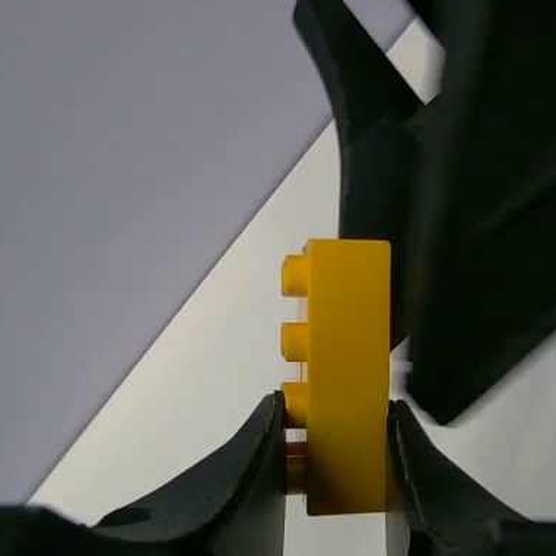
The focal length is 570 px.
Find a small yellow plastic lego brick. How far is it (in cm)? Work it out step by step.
Position in the image: (339, 342)
Edge pixels: (336, 240), (336, 512)
Span in pixels = 512 - 240 = 272 px
Actual span ~ 6.2 cm
Depth = focal length * actual span / span in pixels = 570 * 6.2 / 272 = 13.0 cm
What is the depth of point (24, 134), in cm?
36.7
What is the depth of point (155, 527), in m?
0.067
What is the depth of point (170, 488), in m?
0.087
